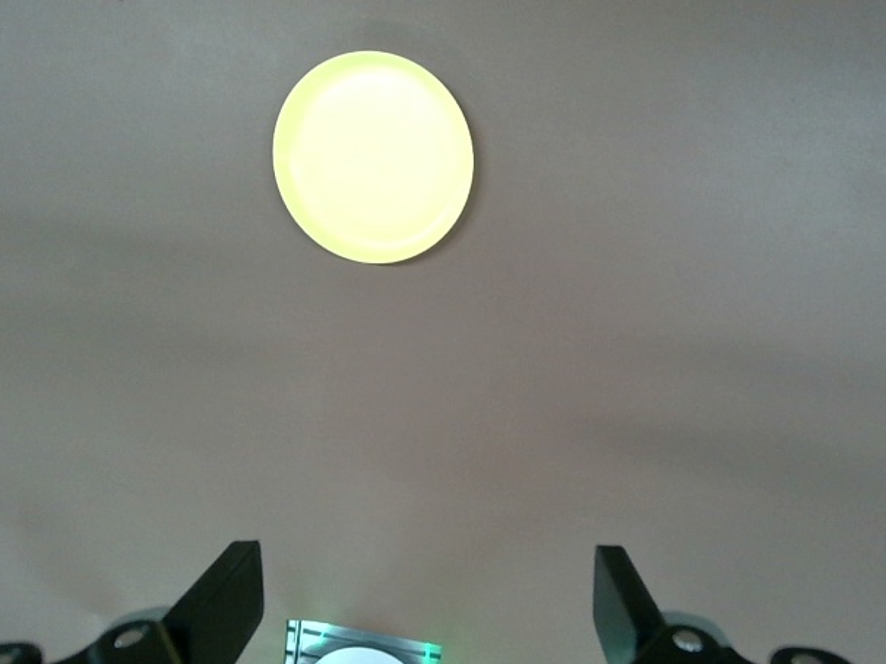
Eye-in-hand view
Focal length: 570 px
Looking at this frame, how far are the fingertips from the yellow plate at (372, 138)? 17.7 in
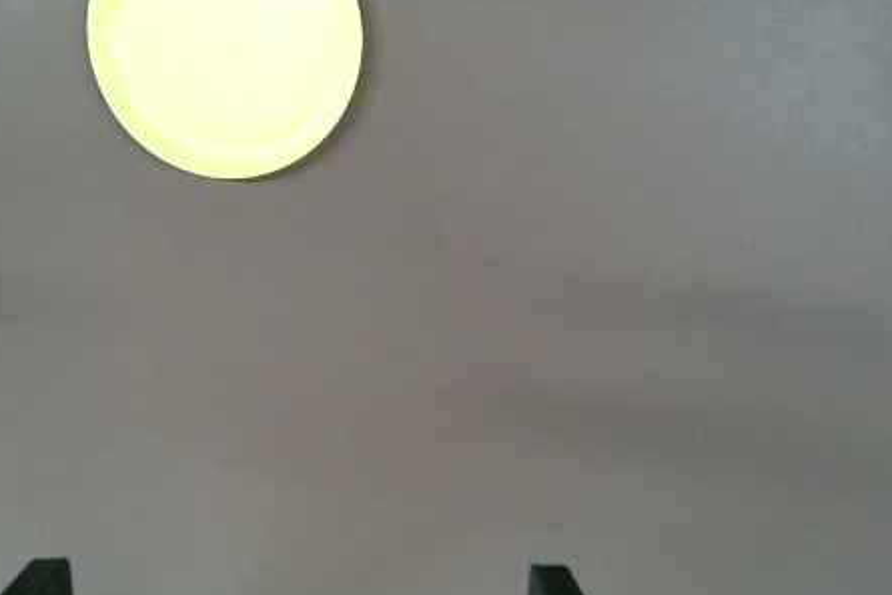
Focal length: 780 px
Looking at this frame, how far are the fingertips from the yellow plate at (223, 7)? 17.7 in
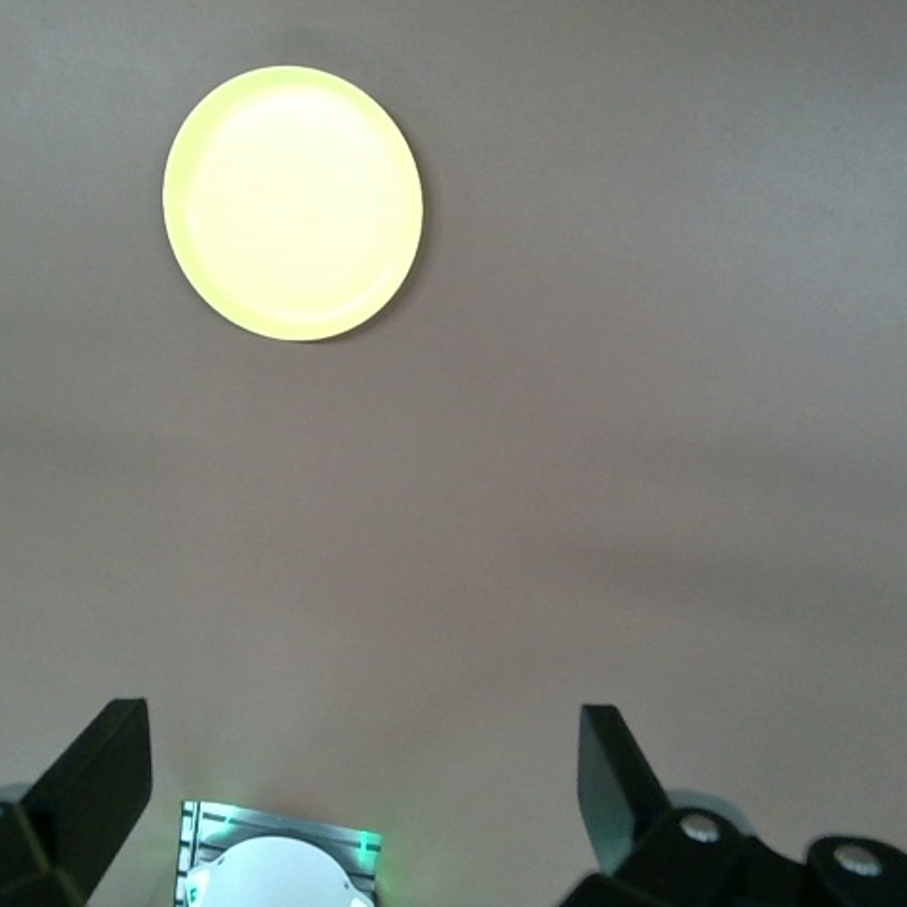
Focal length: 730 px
Looking at this frame, how far are the fingertips from the yellow plate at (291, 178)? 17.7 in
